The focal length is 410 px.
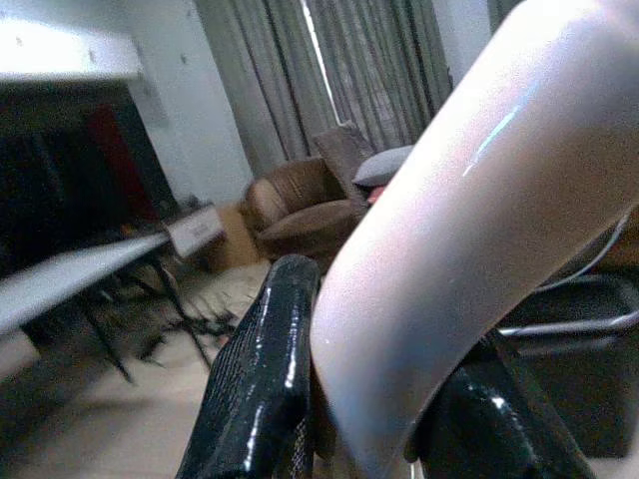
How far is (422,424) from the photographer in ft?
0.213

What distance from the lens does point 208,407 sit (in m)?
0.056

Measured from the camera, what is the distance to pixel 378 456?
62 millimetres

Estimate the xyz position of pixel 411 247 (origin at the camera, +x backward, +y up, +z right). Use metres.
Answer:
(-0.058, -0.002, 0.013)

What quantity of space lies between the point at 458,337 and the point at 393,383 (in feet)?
0.038

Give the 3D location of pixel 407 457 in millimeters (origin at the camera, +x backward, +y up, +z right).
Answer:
(-65, -36, 14)

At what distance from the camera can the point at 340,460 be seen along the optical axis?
63mm

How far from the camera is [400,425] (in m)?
0.061

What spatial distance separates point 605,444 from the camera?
86.8cm

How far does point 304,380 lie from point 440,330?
21mm

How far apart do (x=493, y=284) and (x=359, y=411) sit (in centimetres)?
2.7

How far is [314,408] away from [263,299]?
20 mm

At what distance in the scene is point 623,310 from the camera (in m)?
0.832

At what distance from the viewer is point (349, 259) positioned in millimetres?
65

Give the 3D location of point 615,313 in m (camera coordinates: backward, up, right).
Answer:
(-0.831, -0.165, 0.612)

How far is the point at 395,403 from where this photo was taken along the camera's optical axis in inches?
2.37
